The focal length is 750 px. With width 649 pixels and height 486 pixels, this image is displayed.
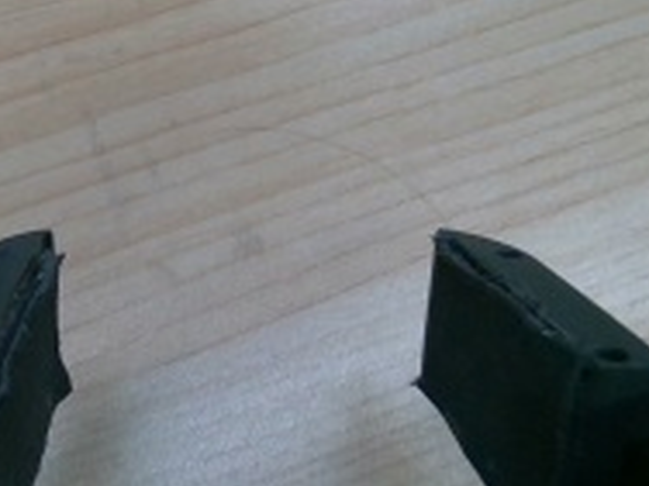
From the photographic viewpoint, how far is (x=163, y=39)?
6.26 inches

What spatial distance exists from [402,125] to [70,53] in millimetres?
71

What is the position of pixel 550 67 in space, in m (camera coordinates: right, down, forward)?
(0.045, -0.037, 0.169)

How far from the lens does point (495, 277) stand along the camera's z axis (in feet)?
0.302

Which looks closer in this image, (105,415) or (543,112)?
(105,415)

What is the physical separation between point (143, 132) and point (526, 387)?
92mm

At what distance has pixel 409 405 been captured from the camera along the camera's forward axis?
0.424 ft

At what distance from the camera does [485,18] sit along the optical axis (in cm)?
17.3

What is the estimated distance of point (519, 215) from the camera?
150 millimetres

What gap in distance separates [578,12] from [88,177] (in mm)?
112

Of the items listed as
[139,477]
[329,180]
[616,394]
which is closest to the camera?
[616,394]

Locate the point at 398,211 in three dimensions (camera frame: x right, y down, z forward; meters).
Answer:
(0.013, -0.006, 0.147)

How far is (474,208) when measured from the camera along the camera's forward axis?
15.0cm

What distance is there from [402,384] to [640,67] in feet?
0.293

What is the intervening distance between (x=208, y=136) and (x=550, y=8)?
82 mm

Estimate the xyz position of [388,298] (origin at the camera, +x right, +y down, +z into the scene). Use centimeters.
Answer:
(1.0, 1.0, 13.8)

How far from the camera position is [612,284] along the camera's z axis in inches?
5.74

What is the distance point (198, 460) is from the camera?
0.391ft

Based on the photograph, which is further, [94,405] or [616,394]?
[94,405]

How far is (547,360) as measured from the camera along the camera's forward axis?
0.267 feet

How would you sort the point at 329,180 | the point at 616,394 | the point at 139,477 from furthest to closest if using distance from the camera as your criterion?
the point at 329,180, the point at 139,477, the point at 616,394

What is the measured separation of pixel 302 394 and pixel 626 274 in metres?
0.063

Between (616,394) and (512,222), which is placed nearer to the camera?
(616,394)
